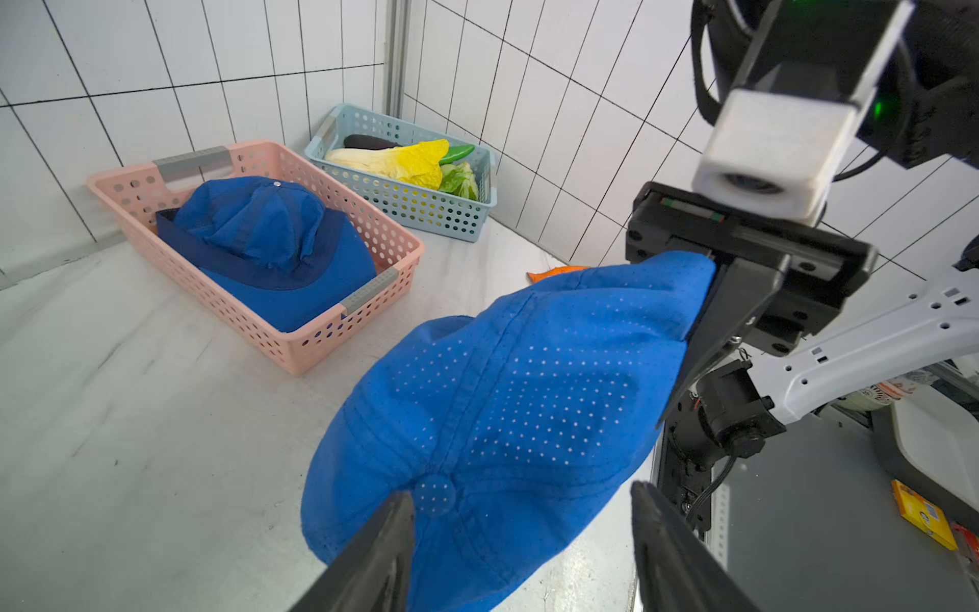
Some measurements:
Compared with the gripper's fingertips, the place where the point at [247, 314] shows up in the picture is higher.
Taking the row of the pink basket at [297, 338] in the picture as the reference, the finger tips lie below it.
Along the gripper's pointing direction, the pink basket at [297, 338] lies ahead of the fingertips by 218 millimetres.
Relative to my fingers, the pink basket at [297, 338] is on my left.
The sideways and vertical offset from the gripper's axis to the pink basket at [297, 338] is 200 millimetres left and 85 millimetres down.
